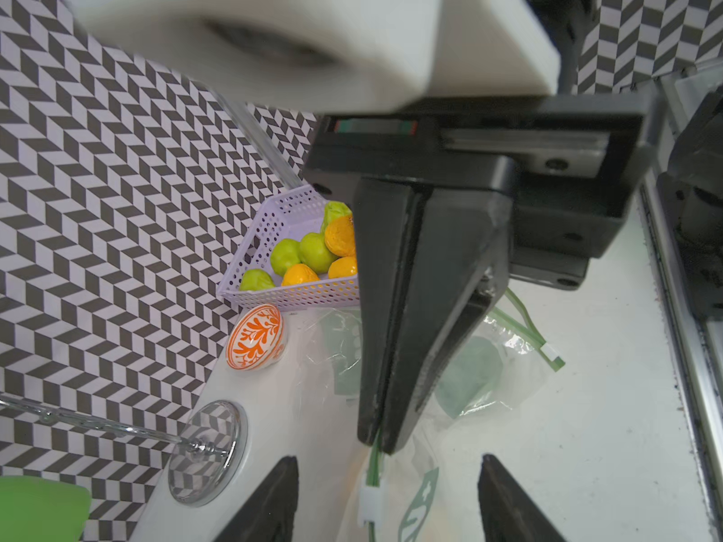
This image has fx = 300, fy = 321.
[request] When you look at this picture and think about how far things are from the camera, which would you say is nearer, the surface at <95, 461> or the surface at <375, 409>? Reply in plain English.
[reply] Of the surface at <375, 409> and the surface at <95, 461>, the one nearer the lens is the surface at <375, 409>.
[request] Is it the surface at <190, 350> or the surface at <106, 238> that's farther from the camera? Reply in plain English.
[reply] Checking the surface at <190, 350> against the surface at <106, 238>, the farther from the camera turns out to be the surface at <190, 350>.
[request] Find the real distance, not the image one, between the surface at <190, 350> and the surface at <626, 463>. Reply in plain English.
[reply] The distance from the surface at <190, 350> to the surface at <626, 463> is 65.6 centimetres.
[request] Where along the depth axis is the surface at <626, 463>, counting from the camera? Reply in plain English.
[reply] From the lens, the surface at <626, 463> is about 25.0 centimetres away.
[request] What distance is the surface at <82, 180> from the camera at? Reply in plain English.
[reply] In camera coordinates, the surface at <82, 180> has a depth of 48.5 centimetres.
